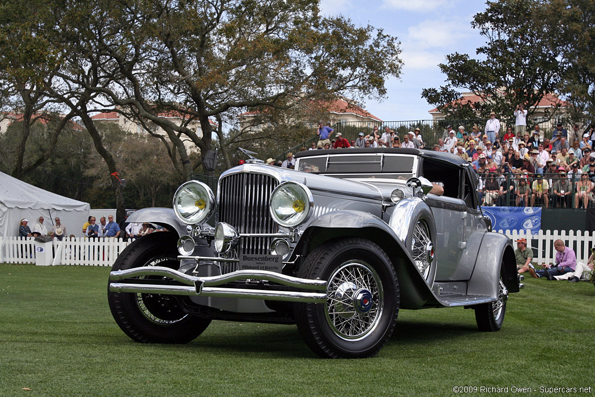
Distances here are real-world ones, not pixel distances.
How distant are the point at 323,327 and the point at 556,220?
14408 mm

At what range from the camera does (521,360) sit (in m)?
5.21

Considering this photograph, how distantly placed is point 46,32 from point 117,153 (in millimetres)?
33159

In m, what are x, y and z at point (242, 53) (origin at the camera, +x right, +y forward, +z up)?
(-2.12, 25.19, 5.59)

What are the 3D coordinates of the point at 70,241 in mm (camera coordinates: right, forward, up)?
(-7227, 20719, -1366)

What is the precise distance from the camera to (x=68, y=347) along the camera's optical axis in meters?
5.39

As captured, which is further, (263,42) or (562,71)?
(562,71)

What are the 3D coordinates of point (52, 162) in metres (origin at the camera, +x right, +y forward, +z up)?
(-21.46, 57.00, 3.15)

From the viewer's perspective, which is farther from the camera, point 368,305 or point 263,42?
point 263,42

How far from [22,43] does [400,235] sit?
21456 mm

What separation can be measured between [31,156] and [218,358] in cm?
5524

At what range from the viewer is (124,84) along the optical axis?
3022 cm

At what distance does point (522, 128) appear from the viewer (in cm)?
2358

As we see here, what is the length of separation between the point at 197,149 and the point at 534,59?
42.8 meters

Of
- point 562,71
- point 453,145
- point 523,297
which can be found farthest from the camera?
point 562,71

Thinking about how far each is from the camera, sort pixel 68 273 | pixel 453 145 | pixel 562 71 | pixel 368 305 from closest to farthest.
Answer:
pixel 368 305 < pixel 68 273 < pixel 453 145 < pixel 562 71

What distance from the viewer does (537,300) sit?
11.1m

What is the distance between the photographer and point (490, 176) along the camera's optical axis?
18.5 metres

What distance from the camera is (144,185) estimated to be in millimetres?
59406

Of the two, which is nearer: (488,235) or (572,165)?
(488,235)

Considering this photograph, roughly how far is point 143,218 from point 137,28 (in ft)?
70.9

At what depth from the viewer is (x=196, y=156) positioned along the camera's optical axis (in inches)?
2290

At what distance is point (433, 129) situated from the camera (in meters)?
29.3
